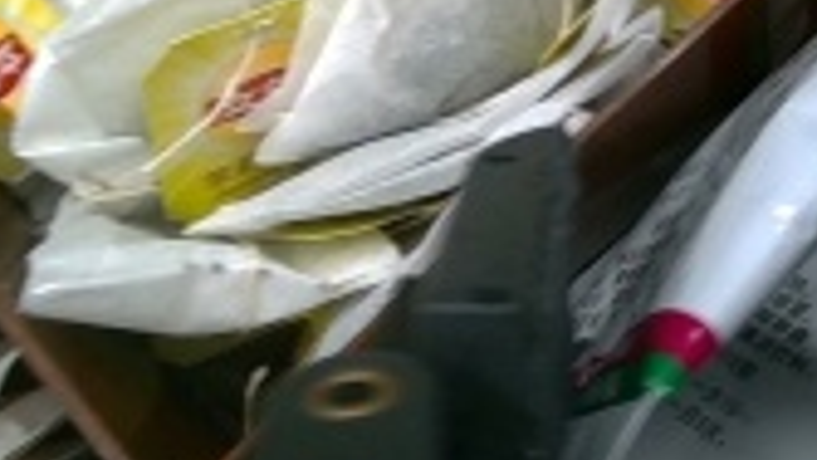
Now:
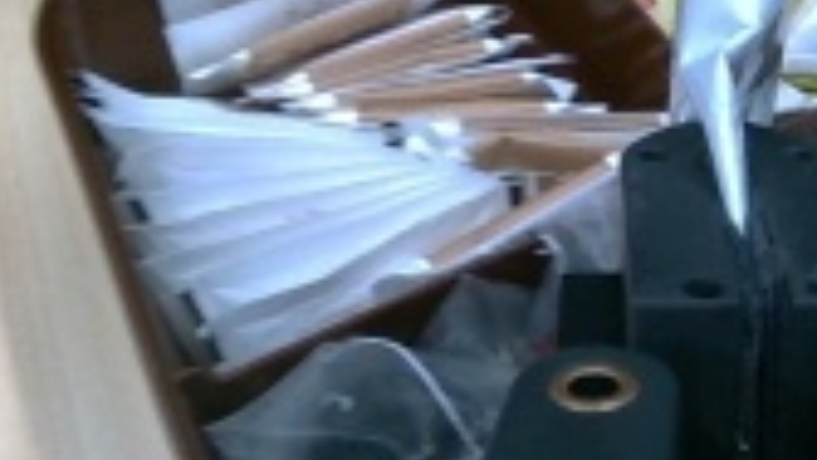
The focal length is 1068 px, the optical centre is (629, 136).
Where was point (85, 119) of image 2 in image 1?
out of view
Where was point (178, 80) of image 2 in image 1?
out of view
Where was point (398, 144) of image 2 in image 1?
out of view
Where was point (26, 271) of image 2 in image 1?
out of view
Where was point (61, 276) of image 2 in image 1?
out of view
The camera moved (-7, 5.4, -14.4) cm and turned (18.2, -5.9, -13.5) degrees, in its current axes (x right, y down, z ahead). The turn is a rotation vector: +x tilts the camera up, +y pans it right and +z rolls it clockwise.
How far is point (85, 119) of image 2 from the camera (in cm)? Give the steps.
Same point in image 1: out of view, so can't triangulate
Estimated depth ≈ 22.1 cm
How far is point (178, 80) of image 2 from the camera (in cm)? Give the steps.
Same point in image 1: out of view, so can't triangulate
Estimated depth ≈ 26.4 cm
